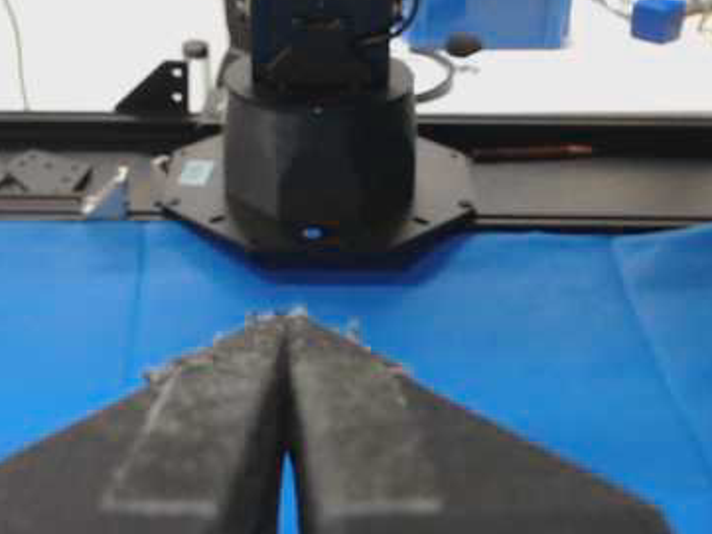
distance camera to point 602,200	87 centimeters
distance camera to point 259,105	77 centimeters
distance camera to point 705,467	61 centimeters
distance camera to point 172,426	11 centimeters
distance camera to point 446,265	77 centimeters
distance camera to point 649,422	64 centimeters
